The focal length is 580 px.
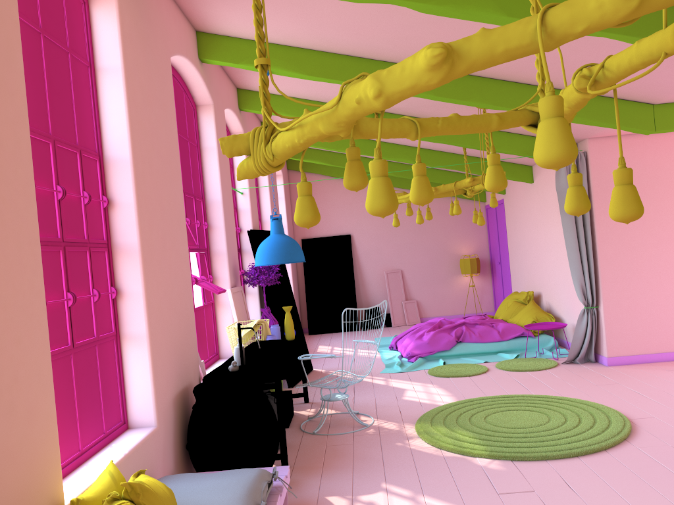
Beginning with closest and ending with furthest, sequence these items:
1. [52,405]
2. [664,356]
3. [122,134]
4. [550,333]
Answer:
[52,405] < [122,134] < [664,356] < [550,333]

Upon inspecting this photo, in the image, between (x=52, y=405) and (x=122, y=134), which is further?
(x=122, y=134)

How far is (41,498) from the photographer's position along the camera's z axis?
2452 mm

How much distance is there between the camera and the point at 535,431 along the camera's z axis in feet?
16.6

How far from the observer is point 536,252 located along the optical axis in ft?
32.9

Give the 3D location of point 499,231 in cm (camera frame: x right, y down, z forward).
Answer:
(347, -59, 1250)

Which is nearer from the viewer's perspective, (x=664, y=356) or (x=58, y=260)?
(x=58, y=260)

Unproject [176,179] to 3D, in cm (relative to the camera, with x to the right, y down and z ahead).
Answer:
(-131, -66, 479)

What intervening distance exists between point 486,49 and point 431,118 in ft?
3.24

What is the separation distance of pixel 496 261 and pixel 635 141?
5749 mm

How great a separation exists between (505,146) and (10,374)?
6.84 meters

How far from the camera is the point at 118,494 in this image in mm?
2618

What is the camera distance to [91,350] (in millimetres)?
3495

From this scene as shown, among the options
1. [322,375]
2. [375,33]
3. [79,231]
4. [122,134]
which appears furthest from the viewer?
[322,375]

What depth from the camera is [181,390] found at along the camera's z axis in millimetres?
4424

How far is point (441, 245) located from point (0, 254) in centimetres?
1182

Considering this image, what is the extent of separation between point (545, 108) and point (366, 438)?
14.9 feet

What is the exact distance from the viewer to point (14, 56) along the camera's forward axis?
8.36 feet

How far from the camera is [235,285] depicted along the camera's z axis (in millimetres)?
6713

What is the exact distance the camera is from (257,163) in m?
2.33

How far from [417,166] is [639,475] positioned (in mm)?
3101

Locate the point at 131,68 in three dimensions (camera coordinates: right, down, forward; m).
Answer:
(-1.40, -1.30, 3.97)

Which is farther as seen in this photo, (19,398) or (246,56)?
(246,56)
